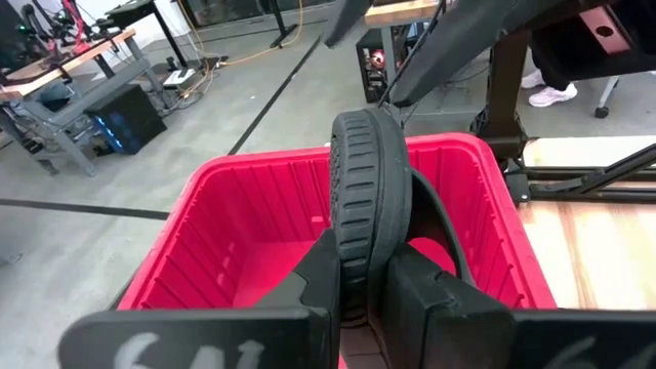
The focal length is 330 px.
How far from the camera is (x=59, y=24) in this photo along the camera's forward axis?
2.890m

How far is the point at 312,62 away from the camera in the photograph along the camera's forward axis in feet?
11.593

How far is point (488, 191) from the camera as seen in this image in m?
0.397

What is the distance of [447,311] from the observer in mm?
58

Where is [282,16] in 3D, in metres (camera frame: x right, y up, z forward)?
(-0.674, 2.413, 4.663)

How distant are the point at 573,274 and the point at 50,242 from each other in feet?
9.668

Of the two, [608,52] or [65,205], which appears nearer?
[608,52]

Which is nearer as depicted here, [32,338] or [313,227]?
[313,227]

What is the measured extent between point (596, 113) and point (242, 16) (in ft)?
15.630

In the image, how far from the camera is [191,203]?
19.06 inches

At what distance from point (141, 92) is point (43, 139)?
1.001 metres

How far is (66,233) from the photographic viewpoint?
7.658ft

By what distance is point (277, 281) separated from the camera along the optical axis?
58.0cm

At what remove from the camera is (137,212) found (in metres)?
2.306

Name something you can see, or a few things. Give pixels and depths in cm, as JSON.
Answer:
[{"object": "black slide", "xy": [371, 195], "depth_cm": 8.6}]

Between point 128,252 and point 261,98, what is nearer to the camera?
point 128,252

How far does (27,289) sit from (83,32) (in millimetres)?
2257

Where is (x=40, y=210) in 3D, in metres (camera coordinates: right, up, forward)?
(-2.332, -0.185, 2.641)
